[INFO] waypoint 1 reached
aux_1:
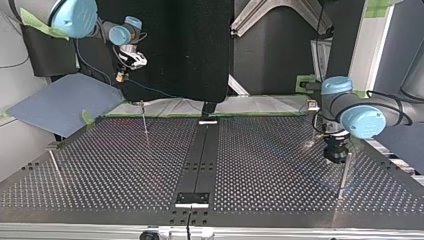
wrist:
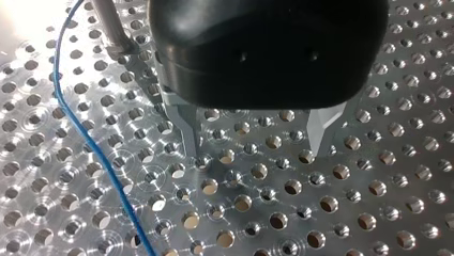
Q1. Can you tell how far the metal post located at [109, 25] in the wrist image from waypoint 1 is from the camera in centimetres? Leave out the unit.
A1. 19.6

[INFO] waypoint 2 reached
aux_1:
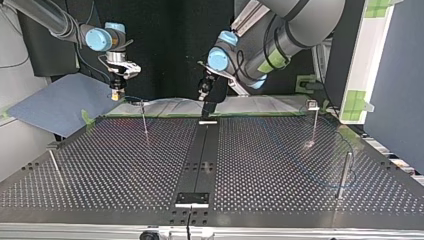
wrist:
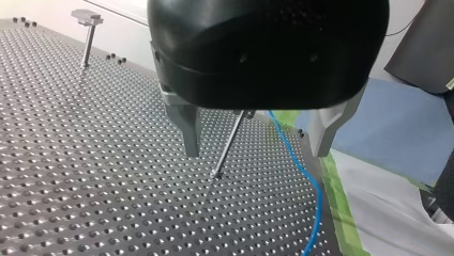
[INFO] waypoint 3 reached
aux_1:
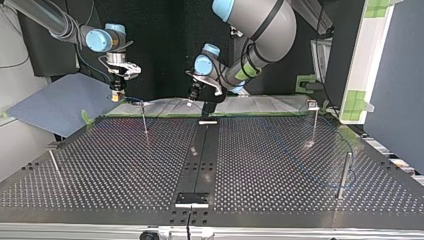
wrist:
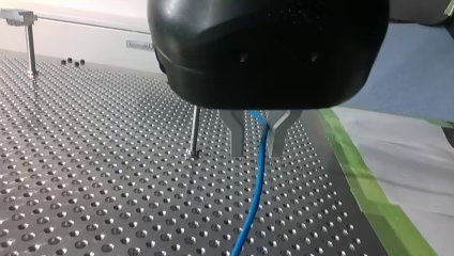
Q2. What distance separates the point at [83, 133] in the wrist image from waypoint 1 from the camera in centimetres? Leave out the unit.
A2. 18.9

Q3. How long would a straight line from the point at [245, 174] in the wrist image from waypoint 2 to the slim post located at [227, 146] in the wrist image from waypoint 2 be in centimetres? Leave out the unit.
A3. 7.8

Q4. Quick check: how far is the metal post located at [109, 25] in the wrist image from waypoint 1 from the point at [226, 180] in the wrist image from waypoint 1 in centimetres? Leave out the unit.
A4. 11.7

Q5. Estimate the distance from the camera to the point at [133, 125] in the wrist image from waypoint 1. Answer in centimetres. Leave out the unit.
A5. 19.2

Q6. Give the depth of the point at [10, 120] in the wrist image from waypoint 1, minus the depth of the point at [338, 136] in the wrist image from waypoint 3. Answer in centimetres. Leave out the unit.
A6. -36.2

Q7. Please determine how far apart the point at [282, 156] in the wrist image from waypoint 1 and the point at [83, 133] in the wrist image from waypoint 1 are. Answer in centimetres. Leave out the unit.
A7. 11.5

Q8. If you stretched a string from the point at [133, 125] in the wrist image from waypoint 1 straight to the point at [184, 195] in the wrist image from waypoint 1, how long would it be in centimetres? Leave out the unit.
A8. 5.2

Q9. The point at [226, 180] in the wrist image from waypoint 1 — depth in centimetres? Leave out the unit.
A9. 17.7

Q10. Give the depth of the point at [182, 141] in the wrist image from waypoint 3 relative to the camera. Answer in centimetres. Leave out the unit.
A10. 44.2

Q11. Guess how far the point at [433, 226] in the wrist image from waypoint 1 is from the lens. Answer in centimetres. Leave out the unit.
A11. 16.6

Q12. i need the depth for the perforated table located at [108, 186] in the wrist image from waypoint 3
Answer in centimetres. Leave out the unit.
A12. 31.9

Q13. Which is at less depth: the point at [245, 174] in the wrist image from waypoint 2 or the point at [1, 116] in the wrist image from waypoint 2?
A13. point at [1, 116] in the wrist image from waypoint 2

